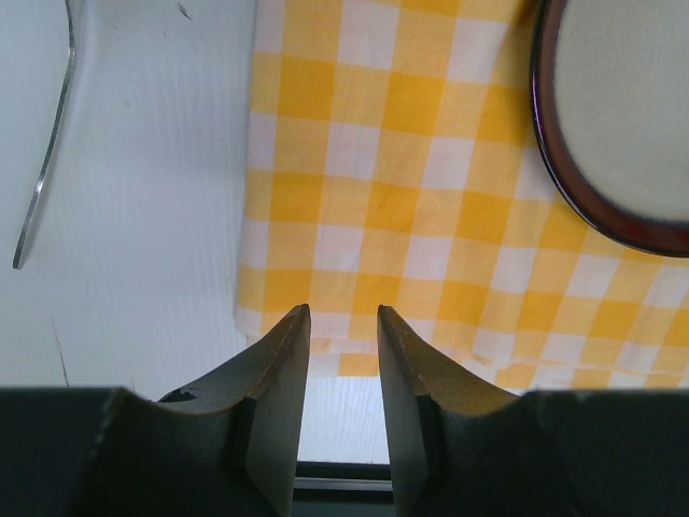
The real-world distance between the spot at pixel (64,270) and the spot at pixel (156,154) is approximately 8.8 cm.
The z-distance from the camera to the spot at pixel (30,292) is 23.7 cm.
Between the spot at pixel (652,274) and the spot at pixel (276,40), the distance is 23.6 cm.
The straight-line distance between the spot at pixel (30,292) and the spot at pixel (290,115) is 17.9 cm.
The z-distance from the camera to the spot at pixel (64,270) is 23.2 cm.
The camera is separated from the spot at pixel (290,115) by 19.8 cm.
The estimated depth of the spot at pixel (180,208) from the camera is 22.0 cm.
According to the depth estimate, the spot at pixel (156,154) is 20.9 cm from the camera.
